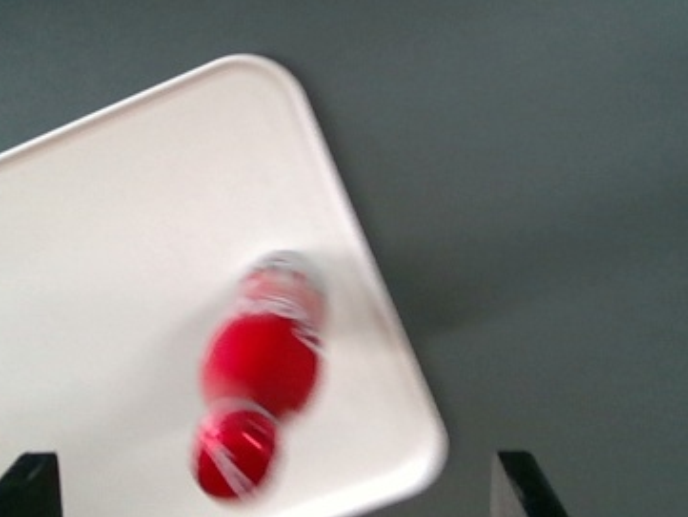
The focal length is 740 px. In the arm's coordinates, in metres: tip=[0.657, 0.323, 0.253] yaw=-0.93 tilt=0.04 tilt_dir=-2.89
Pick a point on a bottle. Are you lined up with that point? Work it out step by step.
Bottle: pixel (262, 365)
Where the gripper would land: (306, 235)
Error right in the picture ≈ -0.013 m
Error up in the picture ≈ -0.023 m
Picture right, in the arm's axes = (cos(yaw), sin(yaw)) = (cos(-0.93), sin(-0.93)) = (0.598, -0.802)
Picture up, in the arm's axes = (-sin(yaw), cos(yaw)) = (0.802, 0.598)
Move = error right · picture right + error up · picture up = -0.013 · (0.598, -0.802) + (-0.023) · (0.802, 0.598) = (-0.026, -0.003) m
New position = tip + move = (0.657, 0.323) + (-0.026, -0.003) = (0.631, 0.320) m
Distance to move = √((-0.026)² + (-0.003)²) = 0.026 m
Lined up (within 0.02 m)? 0.026 ≥ 0.02, so no
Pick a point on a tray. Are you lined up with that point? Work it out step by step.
Tray: pixel (42, 325)
Where the gripper would land: (306, 235)
Error right in the picture ≈ -0.151 m
Error up in the picture ≈ -0.049 m
Picture right, in the arm's axes = (cos(yaw), sin(yaw)) = (cos(-0.93), sin(-0.93)) = (0.598, -0.802)
Picture up, in the arm's axes = (-sin(yaw), cos(yaw)) = (0.802, 0.598)
Move = error right · picture right + error up · picture up = -0.151 · (0.598, -0.802) + (-0.049) · (0.802, 0.598) = (-0.130, 0.092) m
New position = tip + move = (0.657, 0.323) + (-0.130, 0.092) = (0.527, 0.415) m
Distance to move = √((-0.130)² + 0.092²) = 0.159 m
Lined up (within 0.02 m)? 0.159 ≥ 0.02, so no
